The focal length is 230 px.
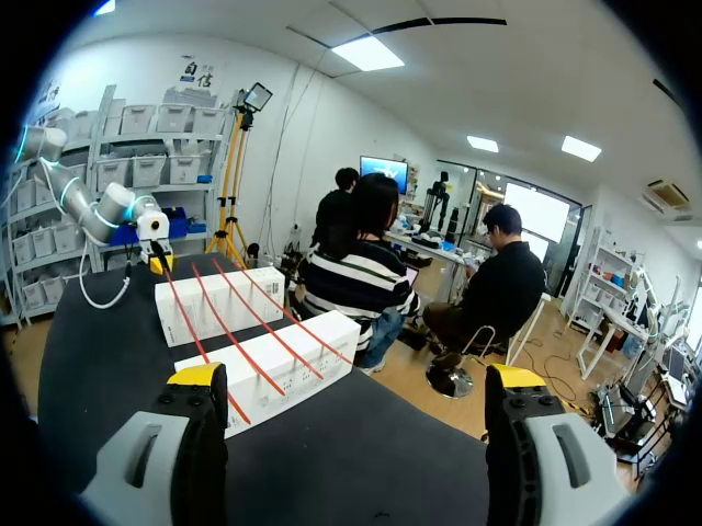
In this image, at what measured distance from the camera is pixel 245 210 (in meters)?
2.399

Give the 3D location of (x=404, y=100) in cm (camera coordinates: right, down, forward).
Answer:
(73.2, -260.5, 283.8)

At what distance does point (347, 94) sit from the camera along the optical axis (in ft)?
8.982

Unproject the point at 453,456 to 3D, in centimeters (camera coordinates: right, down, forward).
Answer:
(14.7, 28.6, 24.0)

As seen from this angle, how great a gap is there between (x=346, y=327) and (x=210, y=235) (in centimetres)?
191.6

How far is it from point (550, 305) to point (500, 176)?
328.3 centimetres

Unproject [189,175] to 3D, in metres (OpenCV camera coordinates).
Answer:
(-1.308, -0.722, 1.348)

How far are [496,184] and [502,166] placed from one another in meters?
0.533

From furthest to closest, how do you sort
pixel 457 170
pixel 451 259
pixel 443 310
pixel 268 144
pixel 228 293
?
pixel 457 170, pixel 268 144, pixel 451 259, pixel 443 310, pixel 228 293

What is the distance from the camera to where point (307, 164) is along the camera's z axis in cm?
281.2

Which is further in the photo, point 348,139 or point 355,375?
point 348,139

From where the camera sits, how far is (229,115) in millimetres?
1420

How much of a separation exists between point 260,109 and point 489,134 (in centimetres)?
357.2

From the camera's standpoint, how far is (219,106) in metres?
1.572

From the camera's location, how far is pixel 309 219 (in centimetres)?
320.0

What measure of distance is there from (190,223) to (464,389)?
2.519 metres

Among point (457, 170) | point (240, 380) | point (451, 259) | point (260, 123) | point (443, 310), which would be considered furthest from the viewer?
point (457, 170)

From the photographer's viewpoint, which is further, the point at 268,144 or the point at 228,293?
the point at 268,144

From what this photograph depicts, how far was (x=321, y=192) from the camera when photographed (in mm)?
3174

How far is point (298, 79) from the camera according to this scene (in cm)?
210.5

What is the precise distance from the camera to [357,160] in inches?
135.71

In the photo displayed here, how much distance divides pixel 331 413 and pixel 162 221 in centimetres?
54.5

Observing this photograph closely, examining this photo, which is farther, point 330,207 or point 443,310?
point 330,207
